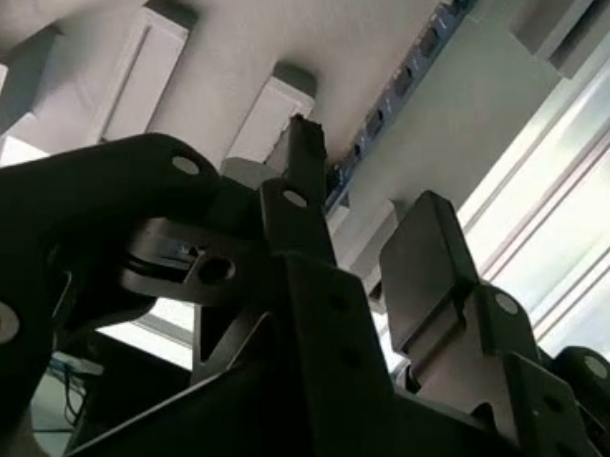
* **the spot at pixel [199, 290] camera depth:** 11 cm
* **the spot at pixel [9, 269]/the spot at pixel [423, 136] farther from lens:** The spot at pixel [423, 136]
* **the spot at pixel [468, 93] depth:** 23 cm
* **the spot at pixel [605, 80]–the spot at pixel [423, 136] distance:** 7 cm
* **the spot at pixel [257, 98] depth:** 23 cm
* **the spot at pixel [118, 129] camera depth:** 24 cm
